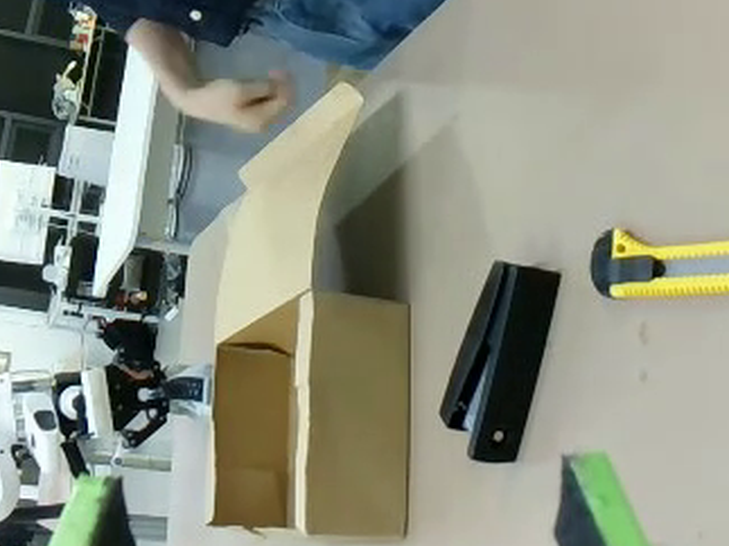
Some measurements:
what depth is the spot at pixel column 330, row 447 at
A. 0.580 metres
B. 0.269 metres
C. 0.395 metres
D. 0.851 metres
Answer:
A
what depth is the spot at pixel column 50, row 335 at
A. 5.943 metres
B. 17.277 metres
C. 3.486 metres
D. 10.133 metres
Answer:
A
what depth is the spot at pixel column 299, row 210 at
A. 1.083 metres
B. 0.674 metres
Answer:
B
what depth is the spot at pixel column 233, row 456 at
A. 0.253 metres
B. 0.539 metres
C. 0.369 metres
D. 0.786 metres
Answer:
D
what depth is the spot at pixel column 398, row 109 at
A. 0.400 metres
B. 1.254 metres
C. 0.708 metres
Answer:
C
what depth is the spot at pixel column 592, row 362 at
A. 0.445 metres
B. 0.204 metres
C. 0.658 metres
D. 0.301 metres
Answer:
A
